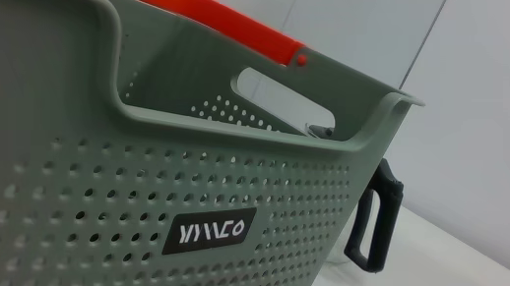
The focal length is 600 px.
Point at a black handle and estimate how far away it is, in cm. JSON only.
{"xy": [383, 182], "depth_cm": 56.4}
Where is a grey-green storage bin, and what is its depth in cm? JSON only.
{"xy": [86, 263], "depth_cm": 24.8}
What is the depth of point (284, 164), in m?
0.315
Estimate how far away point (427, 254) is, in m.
0.788
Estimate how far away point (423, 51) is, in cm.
96.6
